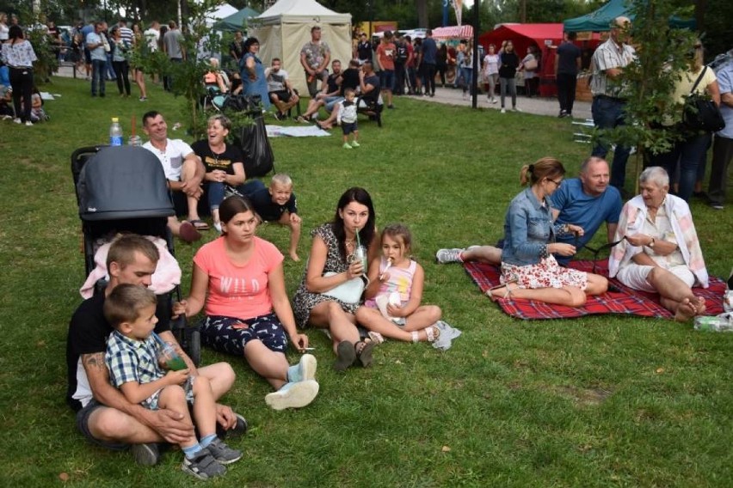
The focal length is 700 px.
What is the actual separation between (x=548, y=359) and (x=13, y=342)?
3.62 m

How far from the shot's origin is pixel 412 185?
31.5 ft

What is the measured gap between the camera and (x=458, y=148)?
12.6 m

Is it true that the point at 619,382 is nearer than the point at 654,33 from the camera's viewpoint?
Yes

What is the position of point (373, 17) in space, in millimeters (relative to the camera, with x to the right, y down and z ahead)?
(552, -17117, 52656)

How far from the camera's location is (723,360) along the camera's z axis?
15.1 feet

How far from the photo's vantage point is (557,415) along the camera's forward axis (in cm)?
388

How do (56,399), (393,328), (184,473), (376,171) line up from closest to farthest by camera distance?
(184,473)
(56,399)
(393,328)
(376,171)

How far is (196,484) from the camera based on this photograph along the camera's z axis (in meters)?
3.25

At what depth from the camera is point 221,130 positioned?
24.3 feet

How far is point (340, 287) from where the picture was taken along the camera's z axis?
4914 millimetres

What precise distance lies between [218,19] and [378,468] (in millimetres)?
6412

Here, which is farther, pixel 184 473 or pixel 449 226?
pixel 449 226

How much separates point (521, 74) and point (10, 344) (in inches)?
809

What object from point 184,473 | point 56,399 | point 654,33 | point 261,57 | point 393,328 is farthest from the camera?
point 261,57

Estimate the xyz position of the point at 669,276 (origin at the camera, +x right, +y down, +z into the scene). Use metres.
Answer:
(2.37, 0.25, 5.44)

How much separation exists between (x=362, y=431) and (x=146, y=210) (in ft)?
6.05

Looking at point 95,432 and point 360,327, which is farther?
point 360,327

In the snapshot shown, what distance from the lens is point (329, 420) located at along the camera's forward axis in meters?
3.84

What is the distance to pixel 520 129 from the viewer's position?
569 inches

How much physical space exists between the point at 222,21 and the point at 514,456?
22.9 ft

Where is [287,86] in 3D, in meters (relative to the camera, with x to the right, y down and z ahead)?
(-1.83, -3.68, 16.23)

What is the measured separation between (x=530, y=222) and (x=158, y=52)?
500 centimetres
